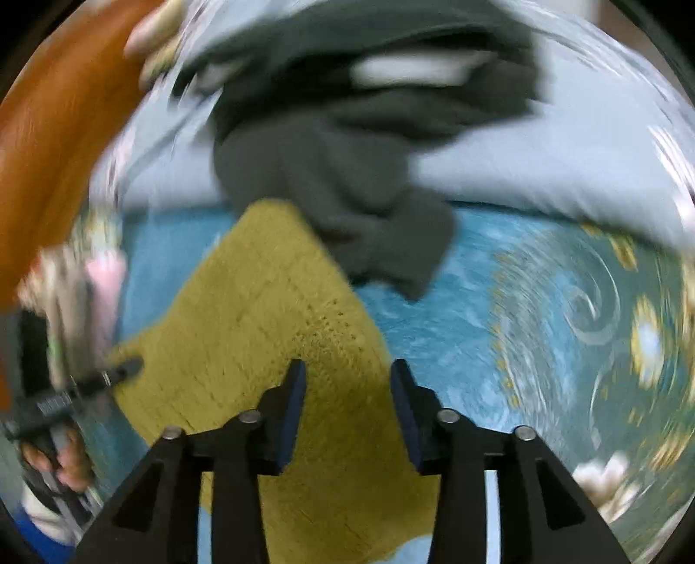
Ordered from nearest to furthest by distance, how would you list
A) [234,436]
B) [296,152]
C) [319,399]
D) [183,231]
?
[234,436], [319,399], [296,152], [183,231]

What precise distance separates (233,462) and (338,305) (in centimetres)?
11.5

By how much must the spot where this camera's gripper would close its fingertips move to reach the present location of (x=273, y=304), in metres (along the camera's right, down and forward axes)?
(-0.048, -0.032, 0.038)

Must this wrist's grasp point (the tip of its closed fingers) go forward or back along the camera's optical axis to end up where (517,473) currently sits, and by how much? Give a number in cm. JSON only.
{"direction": "back", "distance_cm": 8.0}

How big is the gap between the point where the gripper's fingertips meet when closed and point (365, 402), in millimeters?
31

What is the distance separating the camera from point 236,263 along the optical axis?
180 mm

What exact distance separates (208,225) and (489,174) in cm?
29.7

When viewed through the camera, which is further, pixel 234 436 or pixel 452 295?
pixel 452 295

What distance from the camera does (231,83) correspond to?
164mm

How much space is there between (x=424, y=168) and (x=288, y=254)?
128mm

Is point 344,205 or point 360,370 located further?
point 344,205

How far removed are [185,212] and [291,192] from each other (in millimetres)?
210

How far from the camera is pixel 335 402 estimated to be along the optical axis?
149 mm

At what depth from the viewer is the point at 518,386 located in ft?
0.53

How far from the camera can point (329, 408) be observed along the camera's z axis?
14.9cm

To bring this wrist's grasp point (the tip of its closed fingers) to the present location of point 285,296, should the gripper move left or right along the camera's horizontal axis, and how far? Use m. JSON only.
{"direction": "left", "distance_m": 0.040}

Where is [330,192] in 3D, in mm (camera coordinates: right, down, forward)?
(-11, -74, 176)

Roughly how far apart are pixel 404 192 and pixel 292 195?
0.271 ft

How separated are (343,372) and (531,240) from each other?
18.7 cm

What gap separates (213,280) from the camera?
0.18m

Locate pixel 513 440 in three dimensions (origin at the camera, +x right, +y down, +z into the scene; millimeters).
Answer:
(50, 43, 60)

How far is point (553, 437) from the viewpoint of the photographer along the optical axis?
14.1 centimetres

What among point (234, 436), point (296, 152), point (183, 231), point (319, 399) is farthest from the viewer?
point (183, 231)

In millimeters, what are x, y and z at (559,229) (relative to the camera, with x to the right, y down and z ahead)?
(192, -62, 178)

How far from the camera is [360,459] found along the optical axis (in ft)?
0.46

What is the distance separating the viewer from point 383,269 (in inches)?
7.68

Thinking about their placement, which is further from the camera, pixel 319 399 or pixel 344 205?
pixel 344 205
